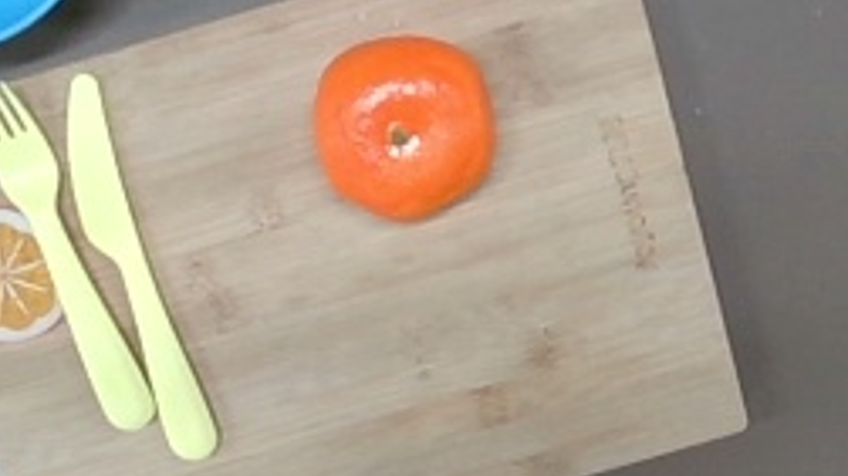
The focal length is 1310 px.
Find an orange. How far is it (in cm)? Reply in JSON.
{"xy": [400, 99], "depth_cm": 50.0}
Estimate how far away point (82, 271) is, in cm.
55.3
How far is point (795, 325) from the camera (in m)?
0.59
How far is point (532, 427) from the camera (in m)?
0.58
